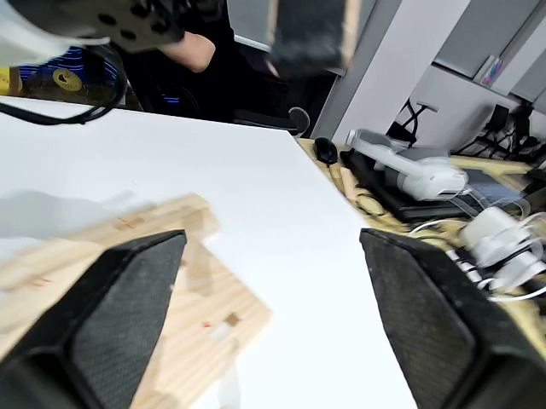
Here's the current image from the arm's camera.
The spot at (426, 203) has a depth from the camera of 596 millimetres.
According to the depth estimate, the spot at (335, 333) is 309 millimetres from the camera.
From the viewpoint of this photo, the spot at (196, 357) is 227 millimetres away.
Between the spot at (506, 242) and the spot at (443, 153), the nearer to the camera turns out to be the spot at (506, 242).
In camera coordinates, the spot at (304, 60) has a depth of 114 millimetres.
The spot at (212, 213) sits 369 millimetres from the camera.
